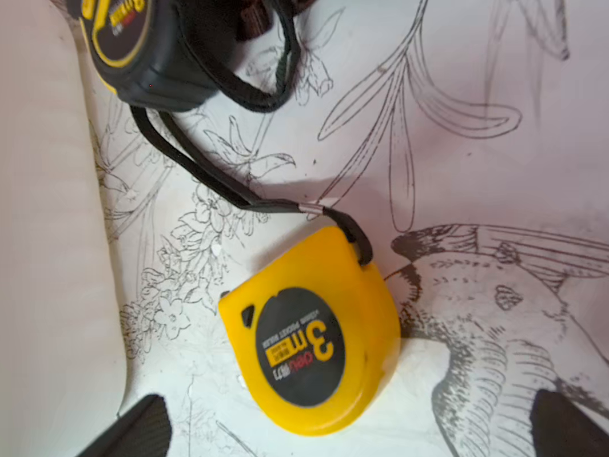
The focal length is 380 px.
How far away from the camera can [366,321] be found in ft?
0.383

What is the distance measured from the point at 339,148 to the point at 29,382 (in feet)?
0.476

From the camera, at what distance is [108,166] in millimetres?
212

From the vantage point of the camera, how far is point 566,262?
0.107m

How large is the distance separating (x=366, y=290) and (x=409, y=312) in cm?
2.5

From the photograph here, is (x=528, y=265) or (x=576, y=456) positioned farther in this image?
(x=528, y=265)

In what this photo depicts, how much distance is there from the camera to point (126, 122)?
203 mm

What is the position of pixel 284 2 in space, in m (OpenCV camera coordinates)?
(-0.007, -0.076, 0.135)

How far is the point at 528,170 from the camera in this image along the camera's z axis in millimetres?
109

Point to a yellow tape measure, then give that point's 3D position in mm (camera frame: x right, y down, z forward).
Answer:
(313, 336), at (4, 31, 124)

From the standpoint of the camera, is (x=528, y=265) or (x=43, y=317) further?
(x=43, y=317)

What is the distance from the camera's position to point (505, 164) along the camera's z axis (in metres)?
0.113

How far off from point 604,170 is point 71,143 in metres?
0.220

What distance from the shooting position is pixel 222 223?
17.6 cm

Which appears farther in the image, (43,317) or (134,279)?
(134,279)

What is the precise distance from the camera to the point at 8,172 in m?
0.170

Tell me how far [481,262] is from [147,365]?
17.0cm

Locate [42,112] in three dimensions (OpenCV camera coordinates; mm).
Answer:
(-117, -50, 187)
